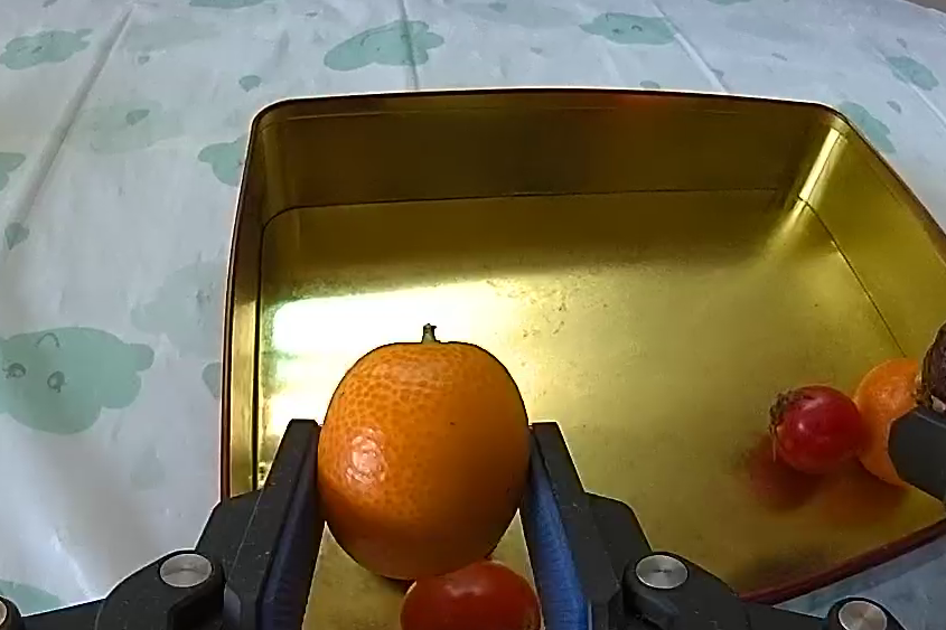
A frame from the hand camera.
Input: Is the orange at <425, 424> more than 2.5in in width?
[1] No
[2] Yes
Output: 1
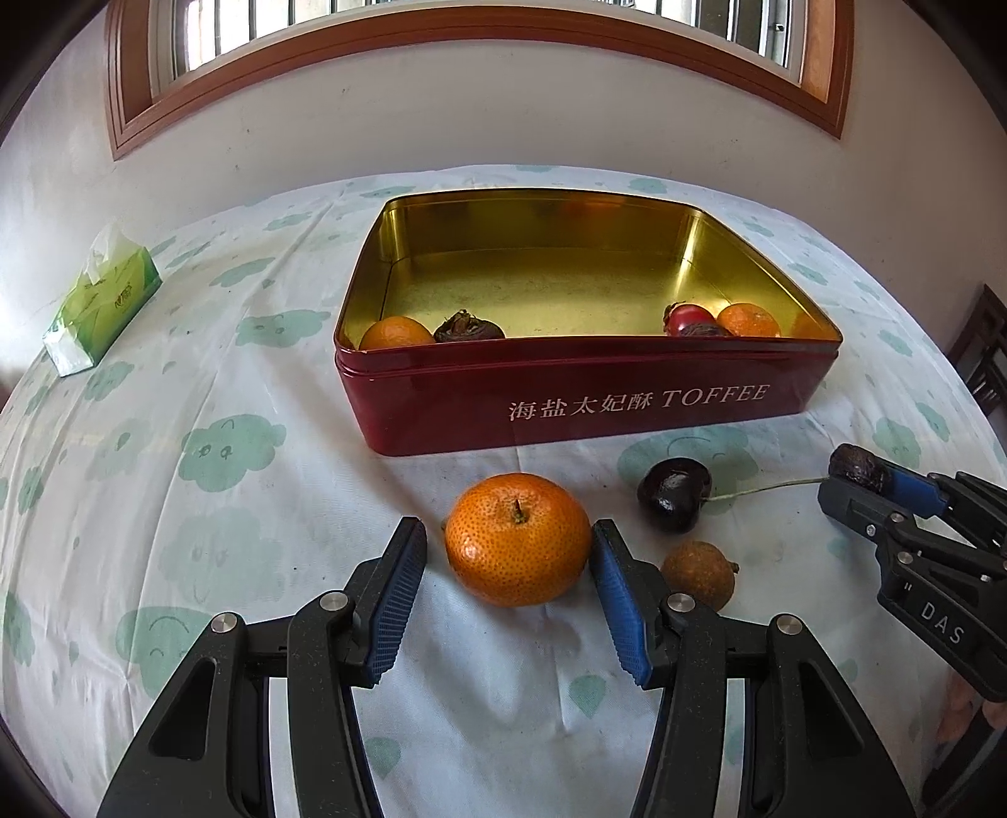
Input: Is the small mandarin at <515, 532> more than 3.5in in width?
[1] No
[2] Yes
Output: 1
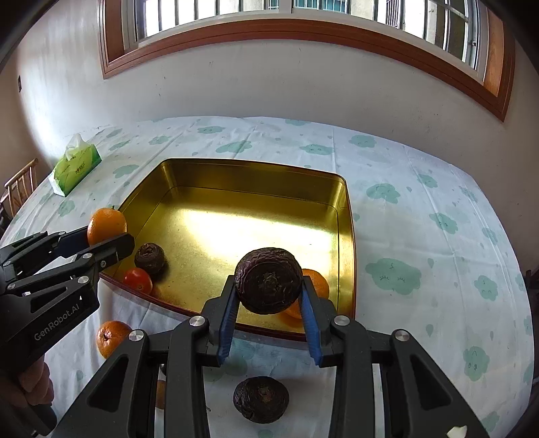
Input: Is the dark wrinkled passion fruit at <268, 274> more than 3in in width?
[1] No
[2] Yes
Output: 1
